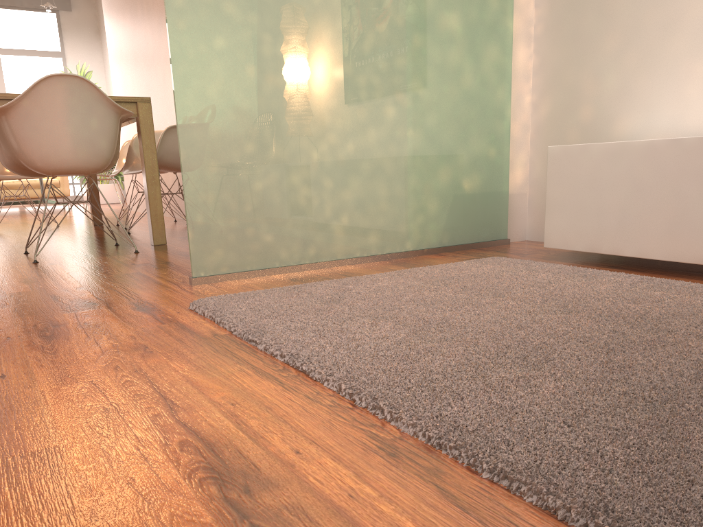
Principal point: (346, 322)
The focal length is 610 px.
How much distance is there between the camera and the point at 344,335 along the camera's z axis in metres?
1.37

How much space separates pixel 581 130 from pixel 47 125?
97.1 inches

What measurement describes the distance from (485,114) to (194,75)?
4.38 feet

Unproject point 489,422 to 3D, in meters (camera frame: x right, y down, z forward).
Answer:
(0.21, 0.14, 0.88)

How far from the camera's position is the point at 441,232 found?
108 inches

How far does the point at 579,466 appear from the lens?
74 centimetres

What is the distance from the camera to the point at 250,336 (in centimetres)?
141

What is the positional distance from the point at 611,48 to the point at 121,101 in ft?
8.00

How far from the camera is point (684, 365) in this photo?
42.4 inches

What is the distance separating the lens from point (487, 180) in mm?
2819

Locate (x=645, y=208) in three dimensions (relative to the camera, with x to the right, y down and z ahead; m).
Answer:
(1.00, -0.38, 2.04)

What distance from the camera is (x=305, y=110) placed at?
7.49 ft

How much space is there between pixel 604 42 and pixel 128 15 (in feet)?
16.8

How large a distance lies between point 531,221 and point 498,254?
0.54m

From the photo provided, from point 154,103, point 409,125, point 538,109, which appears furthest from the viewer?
point 154,103

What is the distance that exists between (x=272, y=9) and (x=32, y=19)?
993cm

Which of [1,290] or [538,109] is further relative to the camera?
[538,109]

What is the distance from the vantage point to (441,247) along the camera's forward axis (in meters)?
2.74

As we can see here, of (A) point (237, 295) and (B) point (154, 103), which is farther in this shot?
(B) point (154, 103)

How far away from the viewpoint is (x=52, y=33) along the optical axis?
10080 millimetres

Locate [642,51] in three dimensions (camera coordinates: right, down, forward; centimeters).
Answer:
(118, -108, 242)

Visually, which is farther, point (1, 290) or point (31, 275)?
point (31, 275)

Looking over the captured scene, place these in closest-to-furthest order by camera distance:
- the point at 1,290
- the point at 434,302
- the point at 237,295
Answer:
the point at 434,302, the point at 237,295, the point at 1,290
